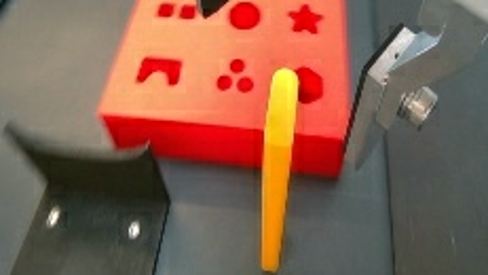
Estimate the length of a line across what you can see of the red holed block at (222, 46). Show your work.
Real size: about 22.9 cm
Endpoints: (125, 35), (348, 62)
Size in pixels = sqrt((348 - 125)^2 + (62 - 35)^2) = 225 px
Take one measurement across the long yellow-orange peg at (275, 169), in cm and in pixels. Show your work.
Real size: about 1.4 cm
Endpoints: (262, 168), (288, 171)
Size in pixels = sqrt((288 - 262)^2 + (171 - 168)^2) = 26 px
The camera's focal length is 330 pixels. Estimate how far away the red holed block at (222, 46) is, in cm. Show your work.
Distance from the camera = focal length * real size / size in pixels = 330 * 22.9 / 225 = 33.6 cm
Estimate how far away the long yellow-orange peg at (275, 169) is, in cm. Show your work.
Distance from the camera = focal length * real size / size in pixels = 330 * 1.4 / 26 = 17.8 cm
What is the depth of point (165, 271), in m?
0.285
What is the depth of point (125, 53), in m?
0.330
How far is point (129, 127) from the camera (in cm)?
30.7
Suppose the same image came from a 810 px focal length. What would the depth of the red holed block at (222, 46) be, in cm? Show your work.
Distance from the camera = focal length * real size / size in pixels = 810 * 22.9 / 225 = 82.4 cm
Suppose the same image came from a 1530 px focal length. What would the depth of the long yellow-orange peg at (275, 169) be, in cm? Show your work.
Distance from the camera = focal length * real size / size in pixels = 1530 * 1.4 / 26 = 82.4 cm
